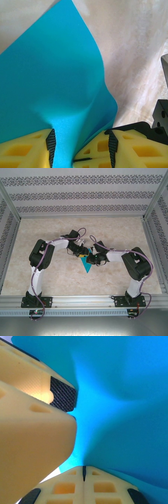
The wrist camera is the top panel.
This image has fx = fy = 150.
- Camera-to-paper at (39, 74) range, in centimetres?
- Its depth is about 7.4 cm.
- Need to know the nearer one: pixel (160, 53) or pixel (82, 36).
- Should be pixel (82, 36).
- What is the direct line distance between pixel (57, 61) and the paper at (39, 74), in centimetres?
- Best guess: 1.2 cm.
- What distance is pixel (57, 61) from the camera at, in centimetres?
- The depth is 8.0 cm.
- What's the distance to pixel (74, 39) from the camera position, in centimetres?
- Around 8.4 cm.
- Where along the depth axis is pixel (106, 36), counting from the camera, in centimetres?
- That's 10.8 cm.
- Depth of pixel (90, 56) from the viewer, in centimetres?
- It's about 9.8 cm away.
